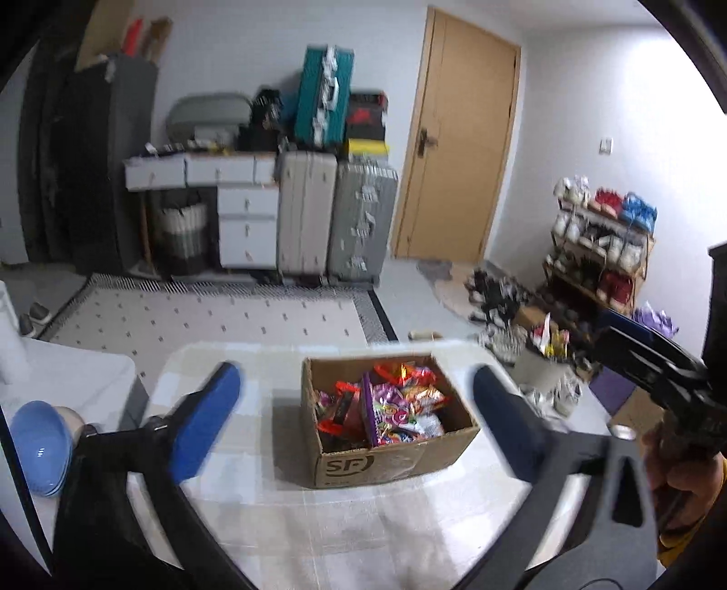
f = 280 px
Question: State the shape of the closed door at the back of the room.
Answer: A tall, upright rectangle.

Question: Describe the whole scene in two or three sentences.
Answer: A pale table in the foreground holds an open cardboard box filled with colourful, shiny packets, with dark gripper fingers on either side. Behind it are a patterned rug, a white desk with drawers, several suitcases and a wooden door. On the right, shoes fill a rack against the wall and more are spread on the floor, near a bin with colourful wrappers at the top.

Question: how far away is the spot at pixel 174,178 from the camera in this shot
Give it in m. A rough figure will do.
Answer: 1.2

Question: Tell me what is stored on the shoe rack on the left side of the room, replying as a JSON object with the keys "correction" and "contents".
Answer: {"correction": "The shoe rack is on the right side of the room, not the left.", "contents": "Several pairs of shoes, including red, blue, white and dark ones"}

